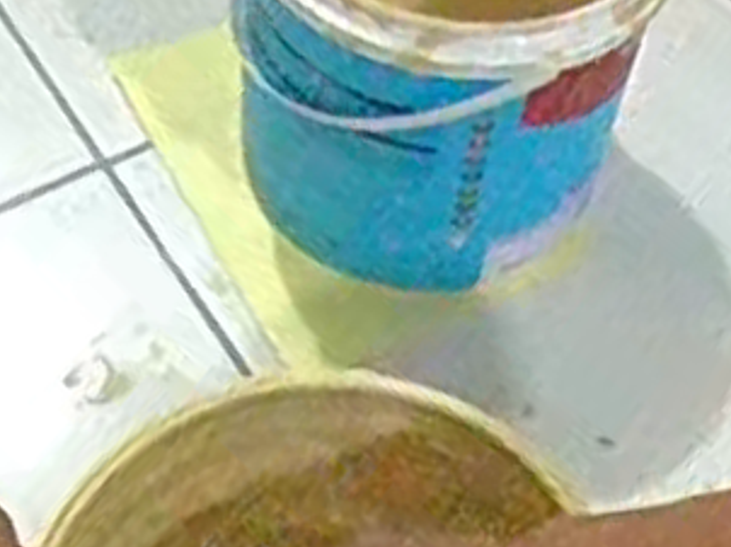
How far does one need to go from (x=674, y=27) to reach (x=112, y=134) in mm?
280

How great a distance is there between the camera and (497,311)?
2.462ft

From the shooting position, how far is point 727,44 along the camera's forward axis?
0.816 m

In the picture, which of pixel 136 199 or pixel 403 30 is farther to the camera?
pixel 136 199

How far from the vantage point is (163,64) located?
0.789 metres

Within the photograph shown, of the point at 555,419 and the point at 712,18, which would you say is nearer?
the point at 555,419

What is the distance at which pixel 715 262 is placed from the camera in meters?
0.788

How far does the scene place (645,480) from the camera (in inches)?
28.98

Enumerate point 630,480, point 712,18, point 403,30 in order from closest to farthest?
1. point 403,30
2. point 630,480
3. point 712,18

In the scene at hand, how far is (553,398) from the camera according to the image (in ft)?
2.441

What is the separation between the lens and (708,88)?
80.2cm

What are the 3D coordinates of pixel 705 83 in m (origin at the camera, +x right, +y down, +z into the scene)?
(0.169, -0.094, 0.803)

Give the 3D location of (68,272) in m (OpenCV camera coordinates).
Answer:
(-0.136, -0.001, 0.759)

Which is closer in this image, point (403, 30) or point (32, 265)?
point (403, 30)

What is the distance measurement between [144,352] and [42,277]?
67mm

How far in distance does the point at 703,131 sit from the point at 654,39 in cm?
5.1

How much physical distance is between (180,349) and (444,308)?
11.9 cm

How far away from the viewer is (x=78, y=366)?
28.07 inches

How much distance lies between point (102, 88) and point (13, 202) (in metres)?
0.069

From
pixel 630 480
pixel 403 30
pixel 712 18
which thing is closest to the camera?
pixel 403 30

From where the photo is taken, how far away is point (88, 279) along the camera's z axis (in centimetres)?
75.5

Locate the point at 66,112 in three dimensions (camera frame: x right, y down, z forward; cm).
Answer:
(-14.3, -7.7, 78.8)

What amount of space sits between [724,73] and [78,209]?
0.323 m
